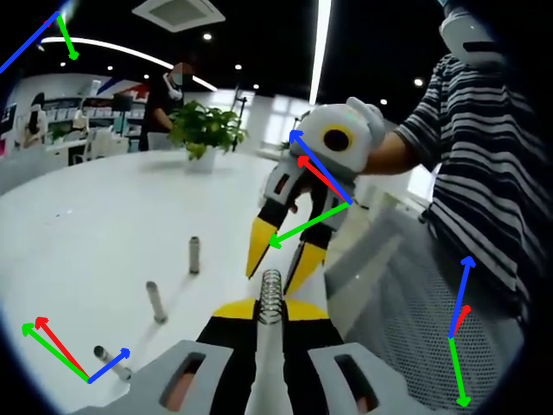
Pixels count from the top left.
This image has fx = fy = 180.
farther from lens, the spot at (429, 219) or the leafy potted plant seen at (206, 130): the leafy potted plant seen at (206, 130)
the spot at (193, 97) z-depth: 422.5 cm
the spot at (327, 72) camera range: 289.7 cm
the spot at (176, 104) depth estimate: 109.8 cm
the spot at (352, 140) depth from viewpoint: 13.9 cm
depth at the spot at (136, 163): 70.2 cm
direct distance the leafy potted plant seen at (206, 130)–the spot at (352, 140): 74.0 cm
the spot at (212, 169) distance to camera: 82.5 cm
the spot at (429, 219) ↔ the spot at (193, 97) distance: 591.4 cm
